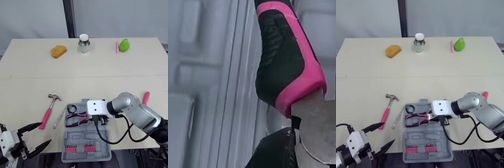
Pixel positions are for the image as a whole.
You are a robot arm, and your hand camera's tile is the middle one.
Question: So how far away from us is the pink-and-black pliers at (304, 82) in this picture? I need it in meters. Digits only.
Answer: 0.095

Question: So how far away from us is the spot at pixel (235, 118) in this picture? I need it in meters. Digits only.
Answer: 0.163

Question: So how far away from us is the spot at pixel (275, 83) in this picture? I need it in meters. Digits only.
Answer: 0.098

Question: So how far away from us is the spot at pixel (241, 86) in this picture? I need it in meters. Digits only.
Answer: 0.167

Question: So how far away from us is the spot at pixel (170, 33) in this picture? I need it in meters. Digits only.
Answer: 0.187

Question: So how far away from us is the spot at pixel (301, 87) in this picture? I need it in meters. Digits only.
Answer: 0.095

